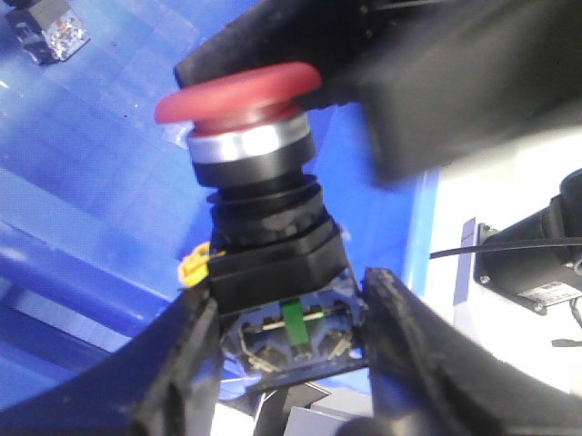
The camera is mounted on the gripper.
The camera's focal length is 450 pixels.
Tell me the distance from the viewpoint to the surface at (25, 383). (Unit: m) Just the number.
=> 0.163
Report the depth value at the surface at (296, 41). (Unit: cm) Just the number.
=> 13.4
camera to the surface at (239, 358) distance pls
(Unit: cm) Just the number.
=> 10.8
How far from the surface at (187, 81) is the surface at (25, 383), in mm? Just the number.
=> 125
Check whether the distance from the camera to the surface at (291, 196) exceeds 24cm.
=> no
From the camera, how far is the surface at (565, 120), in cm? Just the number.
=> 11.2
